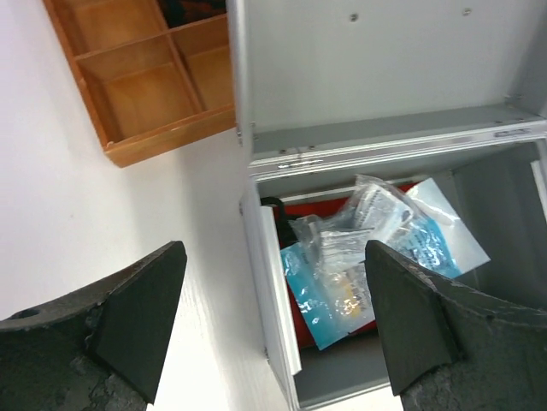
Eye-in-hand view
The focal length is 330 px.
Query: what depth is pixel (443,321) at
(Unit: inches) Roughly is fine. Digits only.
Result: 3
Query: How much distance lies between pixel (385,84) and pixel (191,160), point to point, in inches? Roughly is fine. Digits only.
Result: 8
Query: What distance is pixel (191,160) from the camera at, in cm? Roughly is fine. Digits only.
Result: 33
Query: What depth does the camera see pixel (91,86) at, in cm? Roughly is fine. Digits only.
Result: 29
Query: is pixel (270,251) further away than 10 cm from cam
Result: yes
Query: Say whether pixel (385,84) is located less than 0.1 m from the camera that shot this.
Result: no
